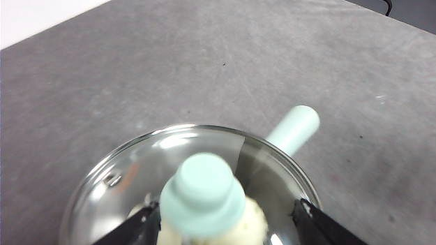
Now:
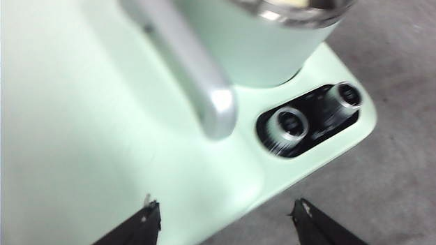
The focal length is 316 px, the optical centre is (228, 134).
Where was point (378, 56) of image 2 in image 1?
[359, 160]
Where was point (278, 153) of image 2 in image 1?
out of view
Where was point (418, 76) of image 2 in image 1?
[411, 161]
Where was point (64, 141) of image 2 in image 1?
out of view
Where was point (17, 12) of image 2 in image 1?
out of view
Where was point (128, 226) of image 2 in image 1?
on the gripper
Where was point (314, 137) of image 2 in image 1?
out of view
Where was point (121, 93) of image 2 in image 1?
out of view
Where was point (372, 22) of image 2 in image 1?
[334, 119]
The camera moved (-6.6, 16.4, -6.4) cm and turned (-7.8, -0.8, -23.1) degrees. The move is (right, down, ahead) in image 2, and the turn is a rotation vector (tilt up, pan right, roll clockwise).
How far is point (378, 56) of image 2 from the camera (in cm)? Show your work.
Same point in image 1: (359, 160)
Lens distortion: small
Without the rotation = (359, 160) rotated by (7.8, 0.8, 23.1) degrees = (350, 168)
Parallax in y = 168 - 56 = 112 px
Pixels from centre = 168 - 134 = 34 px
Depth = (focal length * move down - pixels from centre * move ahead) / parallax = (316 * 16.4 - 34 * (-6.4)) / 112 = (5182.4 - (-217.6)) / 112 = 5400 / 112 = 48.2 cm
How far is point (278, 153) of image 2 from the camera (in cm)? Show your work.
Same point in image 1: out of view, so can't triangulate
Estimated depth ~ 27.4 cm
